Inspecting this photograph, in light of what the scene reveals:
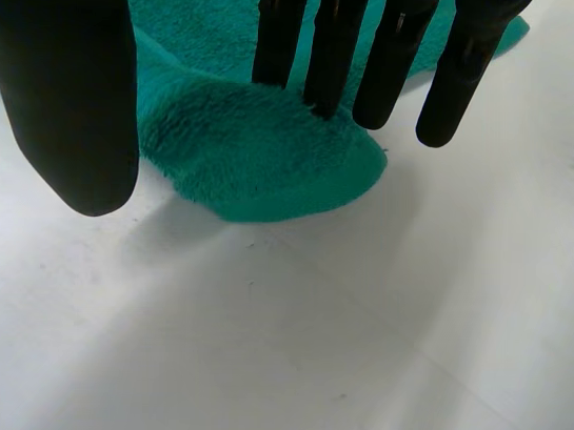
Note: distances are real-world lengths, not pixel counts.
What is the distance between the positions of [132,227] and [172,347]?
0.051 metres

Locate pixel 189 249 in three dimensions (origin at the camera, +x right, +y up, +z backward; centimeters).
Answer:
(-4.0, -1.4, -17.0)

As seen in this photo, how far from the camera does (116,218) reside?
0.172 metres

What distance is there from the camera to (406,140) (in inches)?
8.24

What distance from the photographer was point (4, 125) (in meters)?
0.180

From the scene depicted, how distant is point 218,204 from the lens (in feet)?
0.569

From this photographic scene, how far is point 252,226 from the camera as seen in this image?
177 millimetres

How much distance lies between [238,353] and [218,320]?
1.5 cm

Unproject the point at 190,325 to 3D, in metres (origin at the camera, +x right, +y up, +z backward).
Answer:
(-0.037, -0.043, -0.161)

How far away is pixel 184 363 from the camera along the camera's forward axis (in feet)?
0.513

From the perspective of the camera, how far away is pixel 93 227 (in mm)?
169

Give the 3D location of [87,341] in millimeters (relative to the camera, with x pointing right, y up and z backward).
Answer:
(-74, -47, -154)

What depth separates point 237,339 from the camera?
162 millimetres

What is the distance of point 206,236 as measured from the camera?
0.173 meters
